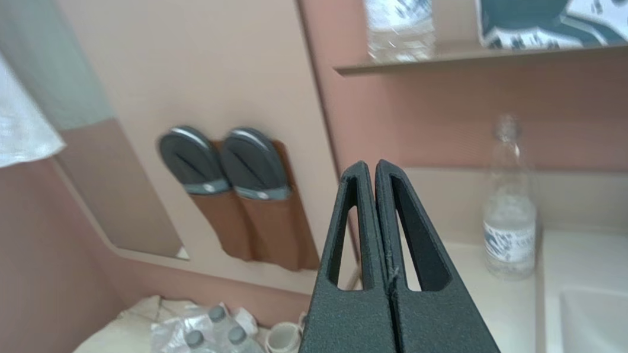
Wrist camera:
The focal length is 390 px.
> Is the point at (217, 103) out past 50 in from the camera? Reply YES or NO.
NO
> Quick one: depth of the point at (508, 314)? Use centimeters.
46.3 cm
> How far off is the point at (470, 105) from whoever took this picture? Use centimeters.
49.8 cm
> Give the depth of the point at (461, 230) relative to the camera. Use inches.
23.3 in
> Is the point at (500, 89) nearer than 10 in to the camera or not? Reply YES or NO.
NO
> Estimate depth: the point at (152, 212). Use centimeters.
95.5 cm
